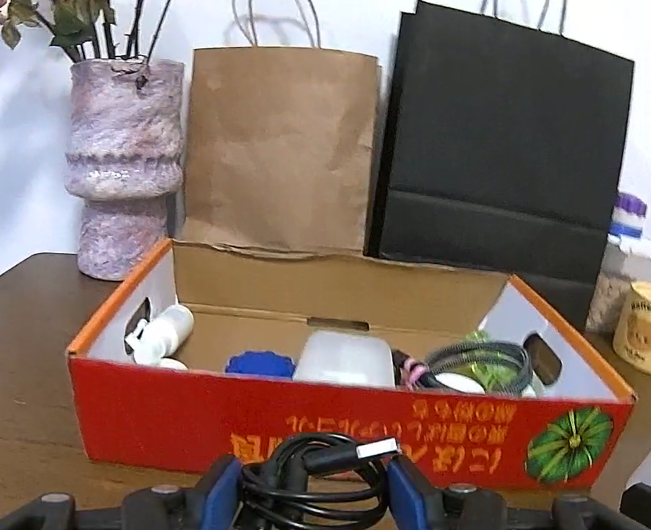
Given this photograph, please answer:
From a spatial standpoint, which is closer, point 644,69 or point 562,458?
point 562,458

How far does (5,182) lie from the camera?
0.601 meters

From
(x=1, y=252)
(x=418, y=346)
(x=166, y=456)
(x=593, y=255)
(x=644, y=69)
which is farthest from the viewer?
(x=1, y=252)

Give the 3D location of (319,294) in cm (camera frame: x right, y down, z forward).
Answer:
(-0.5, 2.8, 46.9)

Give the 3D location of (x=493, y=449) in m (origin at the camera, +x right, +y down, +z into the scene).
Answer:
(0.095, 0.101, 0.260)

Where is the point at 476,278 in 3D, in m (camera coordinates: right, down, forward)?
(0.143, 0.010, 0.468)

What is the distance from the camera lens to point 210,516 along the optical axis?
0.097 m

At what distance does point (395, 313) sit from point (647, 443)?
26.1cm

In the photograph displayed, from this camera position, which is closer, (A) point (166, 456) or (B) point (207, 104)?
(A) point (166, 456)

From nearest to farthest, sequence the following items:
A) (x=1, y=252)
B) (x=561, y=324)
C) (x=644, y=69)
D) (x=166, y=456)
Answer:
(x=166, y=456) < (x=561, y=324) < (x=644, y=69) < (x=1, y=252)

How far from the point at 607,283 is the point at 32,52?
776 mm

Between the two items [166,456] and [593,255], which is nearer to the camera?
[166,456]

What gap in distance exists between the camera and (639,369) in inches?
18.46

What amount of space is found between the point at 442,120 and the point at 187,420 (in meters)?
0.372

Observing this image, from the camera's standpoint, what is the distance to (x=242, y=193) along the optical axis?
0.545 meters

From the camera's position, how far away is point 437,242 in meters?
0.510

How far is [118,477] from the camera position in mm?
248

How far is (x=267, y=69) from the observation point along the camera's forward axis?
1.704 ft

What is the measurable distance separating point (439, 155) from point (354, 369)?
0.266 m

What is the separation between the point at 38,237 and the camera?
62.5cm

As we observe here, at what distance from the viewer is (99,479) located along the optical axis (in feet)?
0.796

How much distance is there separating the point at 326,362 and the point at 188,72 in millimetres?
413

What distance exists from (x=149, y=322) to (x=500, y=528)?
347 mm
